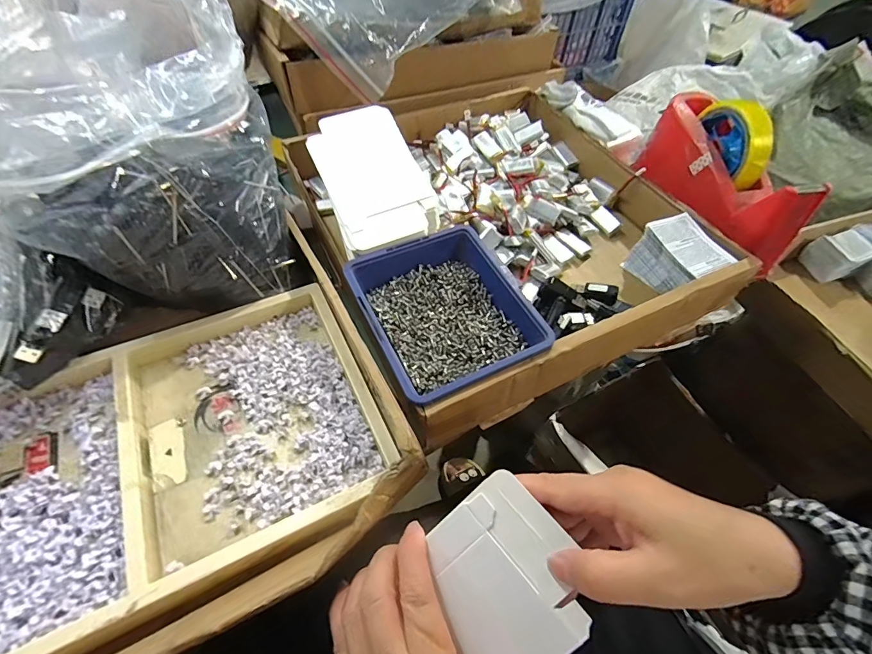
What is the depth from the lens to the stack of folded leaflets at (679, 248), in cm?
41.0
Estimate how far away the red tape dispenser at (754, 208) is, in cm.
42.4
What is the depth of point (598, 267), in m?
0.40
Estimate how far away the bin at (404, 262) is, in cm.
34.3
